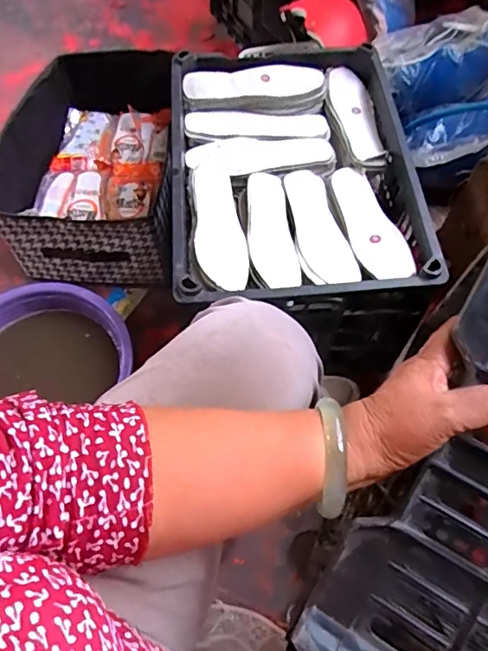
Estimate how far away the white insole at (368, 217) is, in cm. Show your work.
Endpoints: (335, 170), (398, 278)
Real span ~ 18.0 cm
Span in pixels = sqrt((398 - 335)**2 + (278 - 170)**2) = 125 px
Focal length ~ 510 px
Depth = focal length * real span / span in pixels = 510 * 18.0 / 125 = 73.4 cm
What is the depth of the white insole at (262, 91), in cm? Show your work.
Endpoints: (182, 88), (324, 88)
Real span ~ 23.6 cm
Span in pixels = 324 - 182 = 142 px
Depth = focal length * real span / span in pixels = 510 * 23.6 / 142 = 84.8 cm
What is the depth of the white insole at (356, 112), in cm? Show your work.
Endpoints: (337, 67), (368, 170)
Real span ~ 17.3 cm
Span in pixels = sqrt((368 - 337)**2 + (170 - 67)**2) = 108 px
Depth = focal length * real span / span in pixels = 510 * 17.3 / 108 = 81.7 cm
